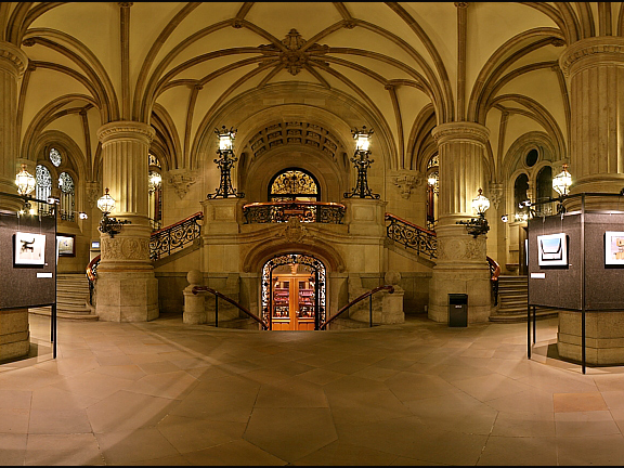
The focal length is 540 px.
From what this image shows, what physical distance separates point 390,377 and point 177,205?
16.2 m

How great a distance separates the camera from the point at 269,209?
15.7 m

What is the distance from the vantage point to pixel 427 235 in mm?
17124

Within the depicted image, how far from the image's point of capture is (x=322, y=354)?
8.93 metres

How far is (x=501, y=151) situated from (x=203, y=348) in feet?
58.5

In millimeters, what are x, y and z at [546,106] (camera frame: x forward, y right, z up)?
(18543, 7944, 4326)

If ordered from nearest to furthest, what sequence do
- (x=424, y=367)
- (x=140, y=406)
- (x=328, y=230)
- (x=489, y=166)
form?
(x=140, y=406) < (x=424, y=367) < (x=328, y=230) < (x=489, y=166)

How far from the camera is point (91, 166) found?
22494mm

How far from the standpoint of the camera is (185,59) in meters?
16.1

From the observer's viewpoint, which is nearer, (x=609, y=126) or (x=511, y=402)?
(x=511, y=402)

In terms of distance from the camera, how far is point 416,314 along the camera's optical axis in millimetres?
15443

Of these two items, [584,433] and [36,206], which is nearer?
[584,433]

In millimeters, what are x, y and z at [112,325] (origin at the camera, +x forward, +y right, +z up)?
(12420, -4693, -2144)

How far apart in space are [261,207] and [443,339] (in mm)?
7014

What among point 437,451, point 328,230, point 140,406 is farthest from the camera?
point 328,230

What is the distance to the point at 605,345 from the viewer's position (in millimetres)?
8247

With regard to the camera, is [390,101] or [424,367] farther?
[390,101]

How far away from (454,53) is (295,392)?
10.5 metres

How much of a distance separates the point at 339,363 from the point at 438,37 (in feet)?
31.2

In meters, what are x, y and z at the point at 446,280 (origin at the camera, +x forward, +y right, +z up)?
(13.99, 3.46, -1.19)

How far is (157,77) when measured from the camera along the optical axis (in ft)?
47.2

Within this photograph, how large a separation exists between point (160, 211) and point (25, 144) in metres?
6.77

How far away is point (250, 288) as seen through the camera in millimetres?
15112
